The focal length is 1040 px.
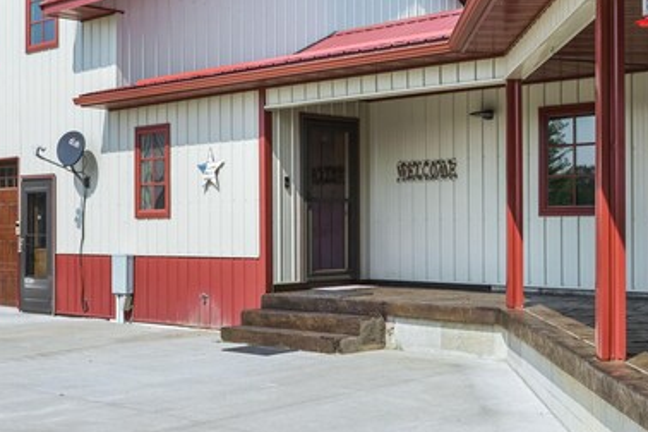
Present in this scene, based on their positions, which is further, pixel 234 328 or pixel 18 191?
pixel 18 191

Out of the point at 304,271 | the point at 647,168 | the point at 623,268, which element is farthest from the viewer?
the point at 304,271

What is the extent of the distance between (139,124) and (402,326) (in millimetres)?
5044

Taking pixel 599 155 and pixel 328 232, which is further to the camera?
pixel 328 232

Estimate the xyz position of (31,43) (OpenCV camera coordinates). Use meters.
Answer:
(-4.29, -2.54, 15.48)

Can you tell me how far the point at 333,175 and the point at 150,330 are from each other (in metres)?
2.95

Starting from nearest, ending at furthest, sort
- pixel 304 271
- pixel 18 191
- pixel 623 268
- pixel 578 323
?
pixel 623 268
pixel 578 323
pixel 304 271
pixel 18 191

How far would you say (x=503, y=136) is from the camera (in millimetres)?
11515

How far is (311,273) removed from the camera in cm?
1252

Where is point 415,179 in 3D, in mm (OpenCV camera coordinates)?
(1104, -443, 12466)

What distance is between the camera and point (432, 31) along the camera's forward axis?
39.4 ft

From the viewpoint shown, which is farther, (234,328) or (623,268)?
(234,328)

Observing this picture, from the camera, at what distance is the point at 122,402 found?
8.16 metres

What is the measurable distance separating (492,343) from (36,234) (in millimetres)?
8202

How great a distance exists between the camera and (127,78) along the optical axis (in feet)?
45.6

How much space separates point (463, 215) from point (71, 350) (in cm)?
457

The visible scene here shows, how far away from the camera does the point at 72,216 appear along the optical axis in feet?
48.2

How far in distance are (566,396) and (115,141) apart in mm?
8697

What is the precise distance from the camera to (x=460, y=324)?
32.4ft

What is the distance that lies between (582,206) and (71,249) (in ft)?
24.1

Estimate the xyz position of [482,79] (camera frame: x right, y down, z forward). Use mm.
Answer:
(1515, -1301, 9824)

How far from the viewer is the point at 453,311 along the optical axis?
388 inches

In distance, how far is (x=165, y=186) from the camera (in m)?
13.2
